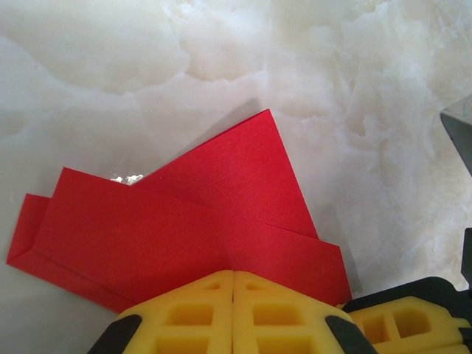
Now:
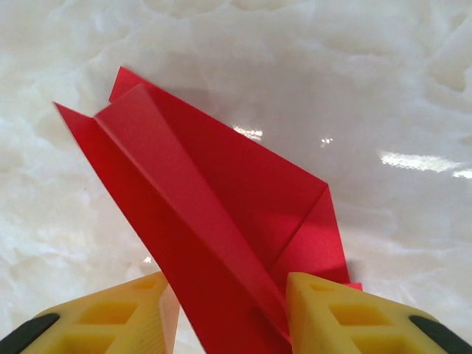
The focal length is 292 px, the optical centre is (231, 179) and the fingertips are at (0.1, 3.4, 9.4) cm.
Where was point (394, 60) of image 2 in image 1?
[328, 119]
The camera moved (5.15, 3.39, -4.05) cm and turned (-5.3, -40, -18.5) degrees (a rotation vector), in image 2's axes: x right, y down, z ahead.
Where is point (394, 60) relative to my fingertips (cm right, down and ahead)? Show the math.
Match in image 1: (328, 119)
Lens distortion: small
With the camera's turn undone = (328, 119) rotated by (5.3, 40, 18.5) degrees = (757, 143)
Shift in x = 757 - 394 = 363 px
Pixels from centre = 757 - 231 = 526 px
Depth = (focal length × move right - pixels from centre × move ahead) / shift = (292 × 5.15 - 526 × (-4.05)) / 363 = (1503.8 - (-2130.3)) / 363 = 3634.1 / 363 = 10.0 cm
Right of the camera = (x - centre x) × depth / focal length = (394 - 231) × 10.0 / 292 = 5.6 cm
Down from the camera = (y - centre y) × depth / focal length = (60 - 179) × 10.0 / 292 = -4.1 cm
Offset = (right, down, depth) - fingertips = (5.6, -4.1, 10.0) - (0.1, 3.4, 9.4) = (5.5, -7.5, 0.6) cm
Would the fingertips close on that exact spot? no
